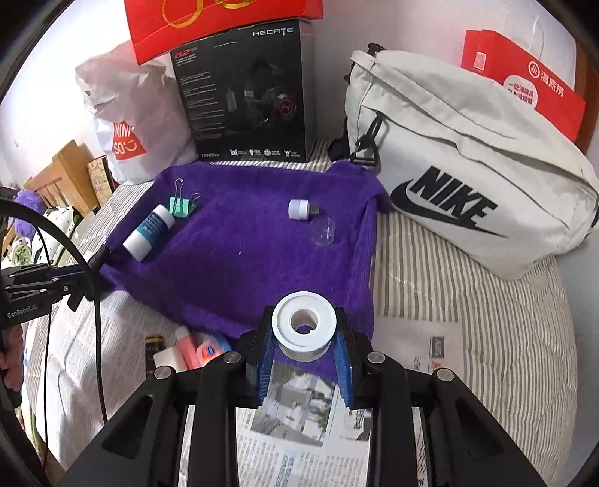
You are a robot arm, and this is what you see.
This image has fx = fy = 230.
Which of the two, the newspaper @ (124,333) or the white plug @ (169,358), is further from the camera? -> The newspaper is further away.
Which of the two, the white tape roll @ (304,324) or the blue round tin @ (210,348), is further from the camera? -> The blue round tin is further away.
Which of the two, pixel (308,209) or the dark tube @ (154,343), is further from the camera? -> Pixel (308,209) is further away.
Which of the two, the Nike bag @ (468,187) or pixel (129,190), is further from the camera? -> Pixel (129,190) is further away.
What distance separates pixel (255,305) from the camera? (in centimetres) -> 21.0cm or so.
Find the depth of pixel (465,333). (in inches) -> Somewhere near 7.1in.
